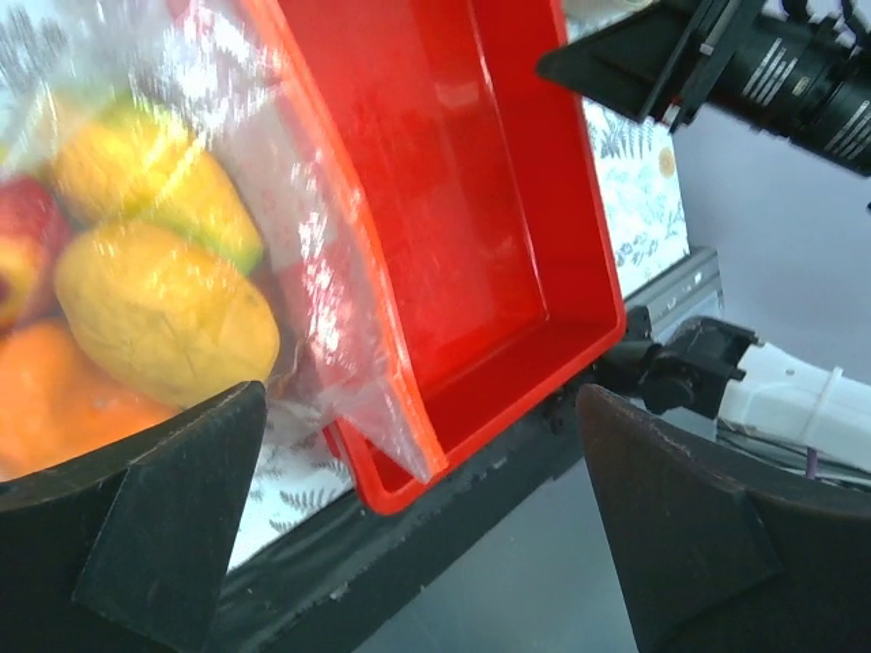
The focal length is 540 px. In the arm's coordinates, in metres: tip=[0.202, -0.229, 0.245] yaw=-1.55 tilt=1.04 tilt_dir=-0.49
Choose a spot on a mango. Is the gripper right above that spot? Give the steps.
Mango: at (177, 325)
Going straight down, the gripper lands at: (265, 367)
Offset right in the picture ≈ -0.036 m
Offset up in the picture ≈ 0.018 m
Picture right, in the arm's axes = (cos(yaw), sin(yaw)) = (cos(-1.55), sin(-1.55)) = (0.021, -1.000)
Picture up, in the arm's axes = (-sin(yaw), cos(yaw)) = (1.000, 0.021)
Move = offset right · picture right + offset up · picture up = -0.036 · (0.021, -1.000) + 0.018 · (1.000, 0.021) = (0.017, 0.036) m
Goal = tip + move = (0.202, -0.229) + (0.017, 0.036) = (0.219, -0.193) m
Distance to move = √(0.017² + 0.036²) = 0.040 m
Lined up (within 0.02 m)? 0.040 ≥ 0.02, so no
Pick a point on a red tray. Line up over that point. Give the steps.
Red tray: at (470, 148)
Going straight down, the gripper lands at: (265, 367)
Offset right in the picture ≈ 0.226 m
Offset up in the picture ≈ 0.165 m
Picture right, in the arm's axes = (cos(yaw), sin(yaw)) = (cos(-1.55), sin(-1.55)) = (0.021, -1.000)
Picture up, in the arm's axes = (-sin(yaw), cos(yaw)) = (1.000, 0.021)
Move = offset right · picture right + offset up · picture up = 0.226 · (0.021, -1.000) + 0.165 · (1.000, 0.021) = (0.170, -0.223) m
Goal = tip + move = (0.202, -0.229) + (0.170, -0.223) = (0.372, -0.452) m
Distance to move = √(0.170² + (-0.223)²) = 0.280 m
Lined up before the move (within 0.02 m)? 0.280 ≥ 0.02, so no
